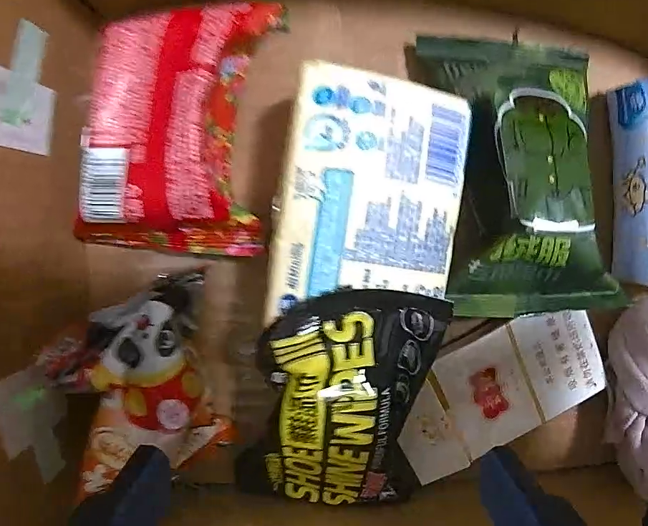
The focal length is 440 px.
red pack position in the image	(168, 127)
panda snack bag pixel	(141, 371)
black-yellow shoe wipes pouch pixel	(340, 399)
